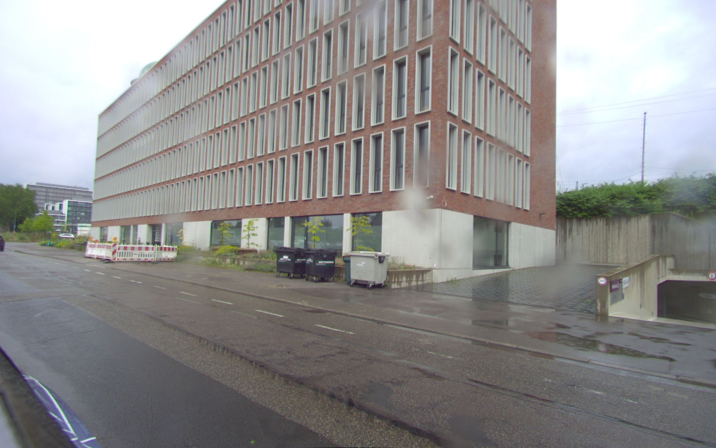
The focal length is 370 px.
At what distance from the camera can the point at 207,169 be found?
32397mm

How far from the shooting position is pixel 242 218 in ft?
90.8

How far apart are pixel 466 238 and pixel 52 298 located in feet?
50.4

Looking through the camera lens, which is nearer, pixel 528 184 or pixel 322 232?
pixel 322 232

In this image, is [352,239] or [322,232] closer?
[352,239]

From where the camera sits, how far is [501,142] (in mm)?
21127

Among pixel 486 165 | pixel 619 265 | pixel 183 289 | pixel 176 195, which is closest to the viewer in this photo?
pixel 183 289

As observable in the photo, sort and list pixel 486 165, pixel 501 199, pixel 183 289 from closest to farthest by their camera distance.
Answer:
pixel 183 289
pixel 486 165
pixel 501 199

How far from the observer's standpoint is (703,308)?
25.7 meters

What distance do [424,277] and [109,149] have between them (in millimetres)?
59525

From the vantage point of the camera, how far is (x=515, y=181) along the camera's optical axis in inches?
877

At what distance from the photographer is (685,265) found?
27090 mm

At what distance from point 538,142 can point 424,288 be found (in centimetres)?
1606

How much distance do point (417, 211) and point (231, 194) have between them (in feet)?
58.1

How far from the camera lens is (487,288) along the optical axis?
52.8ft

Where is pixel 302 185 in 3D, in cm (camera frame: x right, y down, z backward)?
(-305, -223, -2288)

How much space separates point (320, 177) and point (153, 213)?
28.2m

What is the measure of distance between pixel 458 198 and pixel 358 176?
5483mm

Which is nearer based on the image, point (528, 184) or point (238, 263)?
point (238, 263)

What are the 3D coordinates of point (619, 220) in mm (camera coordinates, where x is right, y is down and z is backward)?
(22753, -189, -31721)

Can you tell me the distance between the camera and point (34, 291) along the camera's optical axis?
1052cm

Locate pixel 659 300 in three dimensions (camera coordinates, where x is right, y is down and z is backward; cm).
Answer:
(1451, 355, -1756)

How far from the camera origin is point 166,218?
3851 centimetres
